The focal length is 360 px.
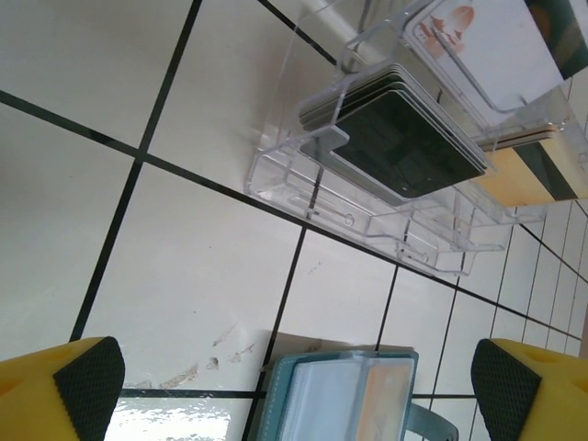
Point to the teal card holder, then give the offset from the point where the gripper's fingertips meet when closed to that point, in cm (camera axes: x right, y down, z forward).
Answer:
[336,401], offset (2.6, 7.5, 12.8)

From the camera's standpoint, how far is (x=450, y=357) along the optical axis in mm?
339

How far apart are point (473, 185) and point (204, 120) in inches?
6.89

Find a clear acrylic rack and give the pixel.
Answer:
(367,220)

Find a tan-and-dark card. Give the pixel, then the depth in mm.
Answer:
(533, 170), 213 mm

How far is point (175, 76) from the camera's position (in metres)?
0.16

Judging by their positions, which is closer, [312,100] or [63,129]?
[63,129]

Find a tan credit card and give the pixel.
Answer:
(384, 412)

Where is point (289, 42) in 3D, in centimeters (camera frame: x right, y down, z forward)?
(-0.1, -9.9, 19.9)

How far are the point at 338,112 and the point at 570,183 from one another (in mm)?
170

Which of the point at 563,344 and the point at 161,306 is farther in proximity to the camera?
the point at 563,344

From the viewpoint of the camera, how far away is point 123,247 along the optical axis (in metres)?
0.15

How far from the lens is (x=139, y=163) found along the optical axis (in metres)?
0.15

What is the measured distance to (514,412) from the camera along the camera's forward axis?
0.08 metres

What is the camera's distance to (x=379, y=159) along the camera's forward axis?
18.1 centimetres

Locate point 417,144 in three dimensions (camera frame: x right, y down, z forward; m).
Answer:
(0.059, -0.037, 0.170)

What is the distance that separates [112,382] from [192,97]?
0.407 feet

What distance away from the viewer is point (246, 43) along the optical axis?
0.18m

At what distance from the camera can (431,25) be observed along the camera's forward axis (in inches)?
5.77

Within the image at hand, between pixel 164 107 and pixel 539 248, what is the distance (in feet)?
1.64

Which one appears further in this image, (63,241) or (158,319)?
(158,319)
